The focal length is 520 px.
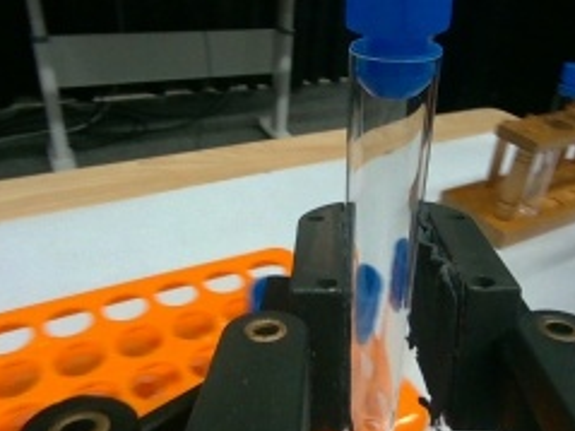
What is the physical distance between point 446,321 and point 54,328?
0.201 m

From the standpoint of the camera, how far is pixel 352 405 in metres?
0.096

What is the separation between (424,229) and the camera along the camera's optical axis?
0.095 m

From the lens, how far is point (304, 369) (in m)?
0.064

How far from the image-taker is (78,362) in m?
0.205

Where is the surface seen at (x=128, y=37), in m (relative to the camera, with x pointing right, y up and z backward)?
(-0.471, 0.532, -1.625)

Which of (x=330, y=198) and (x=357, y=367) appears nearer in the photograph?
(x=357, y=367)

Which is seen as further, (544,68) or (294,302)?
(544,68)

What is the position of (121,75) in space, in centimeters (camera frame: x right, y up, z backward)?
(-50.9, 43.1, -168.1)

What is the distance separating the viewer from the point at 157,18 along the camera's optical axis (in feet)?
6.208

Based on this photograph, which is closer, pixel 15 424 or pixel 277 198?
pixel 15 424

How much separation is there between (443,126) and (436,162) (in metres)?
0.151

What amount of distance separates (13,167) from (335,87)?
4.764ft

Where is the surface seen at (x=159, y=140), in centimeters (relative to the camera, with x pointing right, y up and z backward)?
(-44.1, 26.0, -188.6)

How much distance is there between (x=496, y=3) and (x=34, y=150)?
1479mm

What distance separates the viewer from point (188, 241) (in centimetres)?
35.4

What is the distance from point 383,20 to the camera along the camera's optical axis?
6.2 cm

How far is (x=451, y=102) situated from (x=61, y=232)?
141.3 centimetres

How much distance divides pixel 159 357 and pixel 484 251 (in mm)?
155

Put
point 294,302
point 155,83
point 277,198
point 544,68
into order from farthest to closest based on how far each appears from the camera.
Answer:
point 155,83 → point 544,68 → point 277,198 → point 294,302

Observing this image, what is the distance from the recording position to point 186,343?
213mm

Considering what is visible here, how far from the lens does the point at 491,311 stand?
73 millimetres

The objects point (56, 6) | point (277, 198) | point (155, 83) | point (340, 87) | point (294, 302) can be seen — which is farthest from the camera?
point (340, 87)
